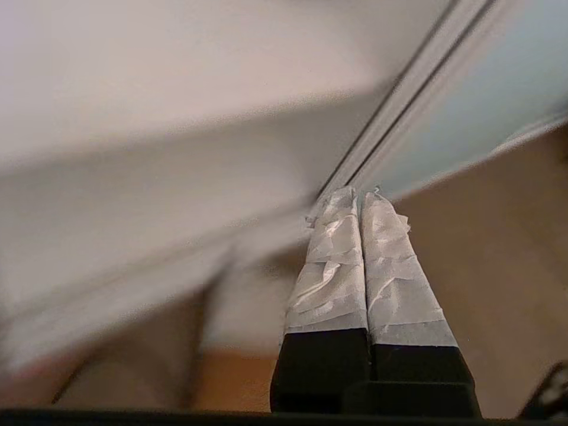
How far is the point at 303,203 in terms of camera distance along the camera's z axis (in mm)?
1141

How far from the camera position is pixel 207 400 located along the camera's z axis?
2.836ft

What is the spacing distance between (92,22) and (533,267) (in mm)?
1511

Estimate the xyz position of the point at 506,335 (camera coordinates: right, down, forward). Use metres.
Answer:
(0.719, 0.397, 1.172)

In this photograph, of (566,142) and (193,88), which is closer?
(193,88)

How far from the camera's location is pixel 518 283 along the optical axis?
129.6cm

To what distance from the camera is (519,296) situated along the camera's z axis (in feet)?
4.163

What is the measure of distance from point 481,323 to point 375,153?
0.730 m

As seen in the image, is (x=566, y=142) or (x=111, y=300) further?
(x=566, y=142)

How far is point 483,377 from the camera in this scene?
1.070m

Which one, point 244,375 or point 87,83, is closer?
point 87,83

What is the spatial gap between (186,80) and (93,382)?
68.4 centimetres

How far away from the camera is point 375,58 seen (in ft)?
2.562

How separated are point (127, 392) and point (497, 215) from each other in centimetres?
139.7

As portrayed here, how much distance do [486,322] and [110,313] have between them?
1.106m

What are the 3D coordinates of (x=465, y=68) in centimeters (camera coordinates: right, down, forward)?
(31.9, -25.5, 65.2)

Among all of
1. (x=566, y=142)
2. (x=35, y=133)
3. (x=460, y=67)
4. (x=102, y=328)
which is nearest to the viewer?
(x=35, y=133)

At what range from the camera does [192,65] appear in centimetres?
62.5

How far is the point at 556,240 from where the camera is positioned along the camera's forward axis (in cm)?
144.6

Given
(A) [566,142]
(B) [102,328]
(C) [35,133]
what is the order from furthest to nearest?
(A) [566,142] > (B) [102,328] > (C) [35,133]

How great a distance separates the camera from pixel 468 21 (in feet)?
1.989

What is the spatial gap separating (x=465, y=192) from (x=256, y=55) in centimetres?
116.3

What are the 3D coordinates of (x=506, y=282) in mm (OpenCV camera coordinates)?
(793, 248, 1300)
